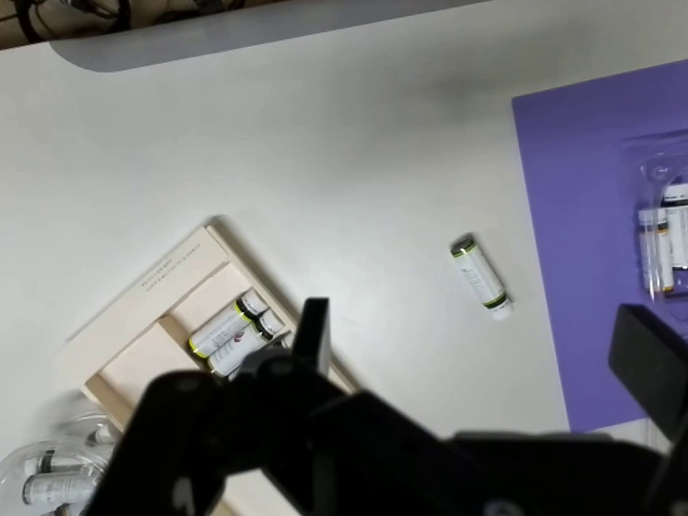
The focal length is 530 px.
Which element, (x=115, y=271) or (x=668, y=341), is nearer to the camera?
(x=668, y=341)

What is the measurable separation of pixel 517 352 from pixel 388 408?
0.44 meters

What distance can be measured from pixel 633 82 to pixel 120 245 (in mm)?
488

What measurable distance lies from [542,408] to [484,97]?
30.3cm

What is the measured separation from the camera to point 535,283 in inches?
19.28

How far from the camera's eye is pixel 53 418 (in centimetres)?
51.1

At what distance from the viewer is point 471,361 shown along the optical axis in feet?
1.64

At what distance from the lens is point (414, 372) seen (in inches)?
19.79

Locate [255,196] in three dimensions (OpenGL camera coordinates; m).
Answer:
(-0.080, 0.056, -0.483)

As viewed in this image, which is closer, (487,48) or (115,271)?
(487,48)

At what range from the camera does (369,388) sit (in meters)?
0.51

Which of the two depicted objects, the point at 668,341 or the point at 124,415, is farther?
the point at 124,415

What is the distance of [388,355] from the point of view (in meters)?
0.50

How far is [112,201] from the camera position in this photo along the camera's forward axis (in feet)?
1.59

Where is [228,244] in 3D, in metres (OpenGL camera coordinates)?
(-0.105, 0.013, -0.489)

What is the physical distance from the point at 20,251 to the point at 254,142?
232 mm

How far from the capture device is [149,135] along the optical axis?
47.8 cm
